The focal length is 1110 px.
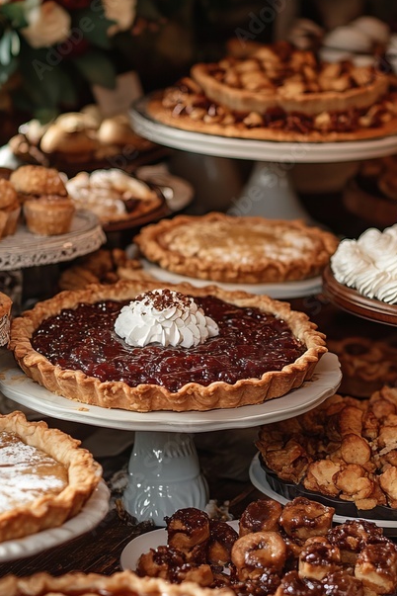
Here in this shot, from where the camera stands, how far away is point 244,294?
2.63 metres

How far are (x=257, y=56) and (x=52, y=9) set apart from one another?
2.95 feet

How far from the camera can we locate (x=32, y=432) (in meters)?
1.96

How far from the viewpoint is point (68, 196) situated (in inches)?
102

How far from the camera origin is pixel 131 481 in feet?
7.69

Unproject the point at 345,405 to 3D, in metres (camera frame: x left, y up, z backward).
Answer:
(-0.32, -0.24, -2.43)

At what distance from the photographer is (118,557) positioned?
219cm

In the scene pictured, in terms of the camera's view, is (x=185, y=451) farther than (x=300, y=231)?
No

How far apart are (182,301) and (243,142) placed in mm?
968

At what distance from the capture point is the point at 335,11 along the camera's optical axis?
16.4 feet

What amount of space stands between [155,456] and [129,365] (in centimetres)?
27

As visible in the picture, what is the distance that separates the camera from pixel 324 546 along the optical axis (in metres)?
1.86

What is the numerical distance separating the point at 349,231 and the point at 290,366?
1.96 m

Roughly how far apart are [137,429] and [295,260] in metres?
1.03

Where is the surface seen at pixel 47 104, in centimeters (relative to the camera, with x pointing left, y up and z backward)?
(43, 56, -322)

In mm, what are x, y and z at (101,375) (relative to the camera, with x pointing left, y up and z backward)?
(185, -146, -2107)

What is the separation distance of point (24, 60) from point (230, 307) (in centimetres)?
108

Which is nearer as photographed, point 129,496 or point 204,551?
point 204,551

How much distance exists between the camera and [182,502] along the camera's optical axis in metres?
2.31

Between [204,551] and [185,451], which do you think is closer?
[204,551]

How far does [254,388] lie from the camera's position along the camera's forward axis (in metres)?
2.10

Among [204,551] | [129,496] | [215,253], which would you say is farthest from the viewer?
[215,253]

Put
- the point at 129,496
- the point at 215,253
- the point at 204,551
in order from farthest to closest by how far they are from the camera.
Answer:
1. the point at 215,253
2. the point at 129,496
3. the point at 204,551
